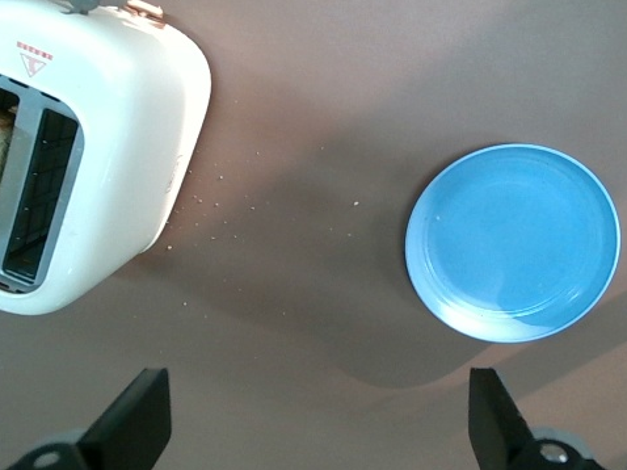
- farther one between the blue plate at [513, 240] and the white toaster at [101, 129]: The blue plate.
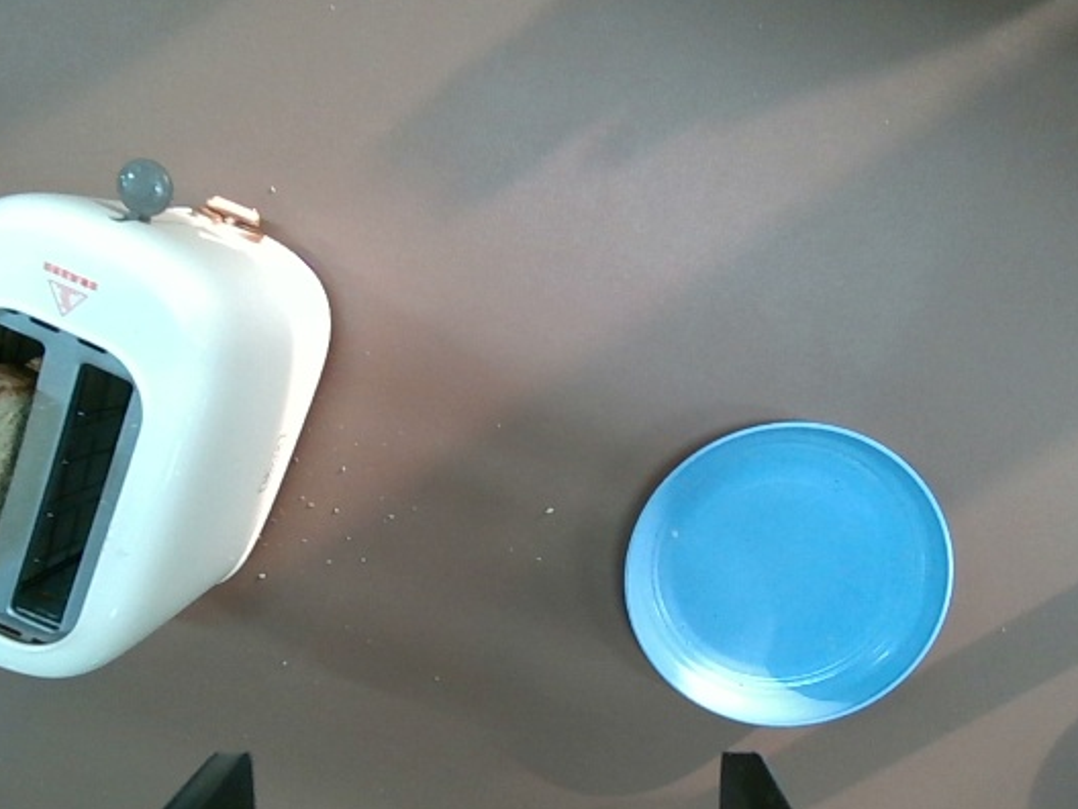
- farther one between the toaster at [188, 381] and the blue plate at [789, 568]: The blue plate.
